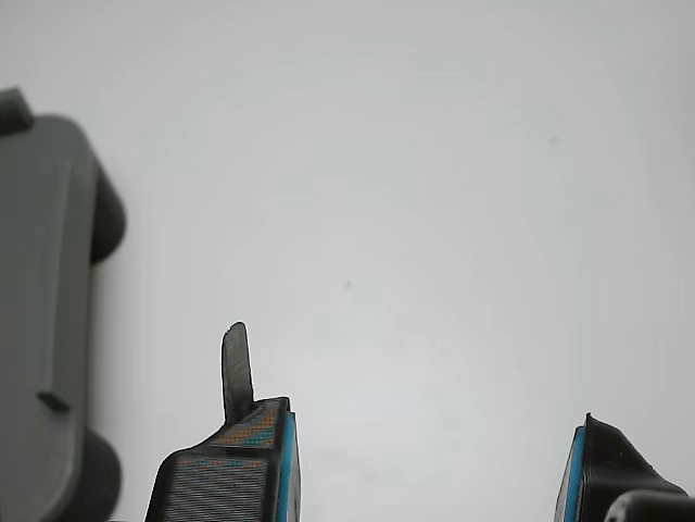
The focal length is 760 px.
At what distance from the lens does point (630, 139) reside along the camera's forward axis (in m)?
0.341

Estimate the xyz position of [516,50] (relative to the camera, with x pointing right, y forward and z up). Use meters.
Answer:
(0.082, 0.367, 0.119)

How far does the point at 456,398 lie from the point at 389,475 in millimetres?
41

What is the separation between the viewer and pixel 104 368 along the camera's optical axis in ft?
0.979

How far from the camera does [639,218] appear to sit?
0.322 m

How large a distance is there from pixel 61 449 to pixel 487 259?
7.46 inches

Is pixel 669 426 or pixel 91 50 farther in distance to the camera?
pixel 91 50

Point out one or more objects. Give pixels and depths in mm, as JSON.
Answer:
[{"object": "light grey holder", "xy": [33, 305], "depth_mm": 251}]

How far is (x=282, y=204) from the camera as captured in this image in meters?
0.329

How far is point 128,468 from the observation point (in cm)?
27.9

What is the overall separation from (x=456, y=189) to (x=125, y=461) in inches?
7.28

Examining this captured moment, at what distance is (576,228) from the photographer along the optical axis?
0.320 meters

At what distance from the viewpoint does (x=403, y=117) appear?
0.349m

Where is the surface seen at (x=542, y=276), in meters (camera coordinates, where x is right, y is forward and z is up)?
(0.077, 0.311, 0.001)

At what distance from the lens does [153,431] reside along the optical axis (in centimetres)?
28.6

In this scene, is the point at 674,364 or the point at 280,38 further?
the point at 280,38

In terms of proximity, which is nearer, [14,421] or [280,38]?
[14,421]

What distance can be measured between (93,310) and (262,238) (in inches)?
3.22
